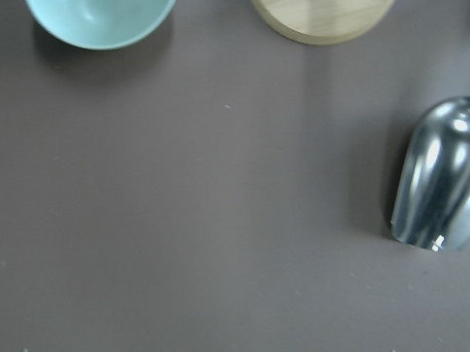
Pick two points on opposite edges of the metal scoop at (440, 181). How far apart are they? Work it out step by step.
Physical size: about 13.2 cm
Edge pixels: (440, 103), (440, 249)
Size in pixels = 249 - 103 = 146 px
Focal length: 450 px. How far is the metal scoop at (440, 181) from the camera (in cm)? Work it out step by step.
Distance from the camera = focal length * physical size / size in pixels = 450 * 13.2 / 146 = 40.7 cm
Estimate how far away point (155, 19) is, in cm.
37.9
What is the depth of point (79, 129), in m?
0.43
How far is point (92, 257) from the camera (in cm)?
42.1
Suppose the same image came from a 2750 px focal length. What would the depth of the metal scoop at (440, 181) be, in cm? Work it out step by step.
Distance from the camera = focal length * physical size / size in pixels = 2750 * 13.2 / 146 = 248.6 cm
